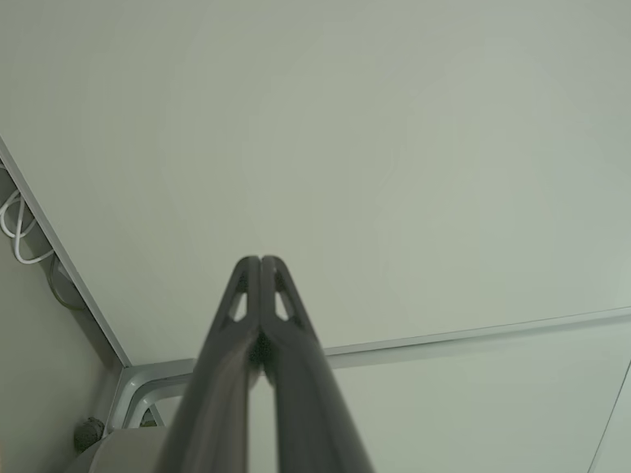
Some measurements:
> Between the spot at pixel [465, 107] and the spot at pixel [589, 269], which is further from where the shot was taken?
the spot at pixel [589, 269]
> Tell me the distance from the viewpoint to the spot at pixel [429, 111]. I need it in cm.
about 62.9 centimeters
> Pick the nearer of the spot at pixel [427, 303] and the spot at pixel [219, 174].
the spot at pixel [219, 174]
> From this vantage point, how far off is the spot at pixel [472, 107], in cm?
about 63.4 centimeters
> Depth to the spot at pixel [584, 291], please. I need it in cm.
about 86.2 centimeters
> how far between the spot at pixel [589, 269] and the spot at pixel [465, 107]
I need it in cm.
about 45.3 centimeters
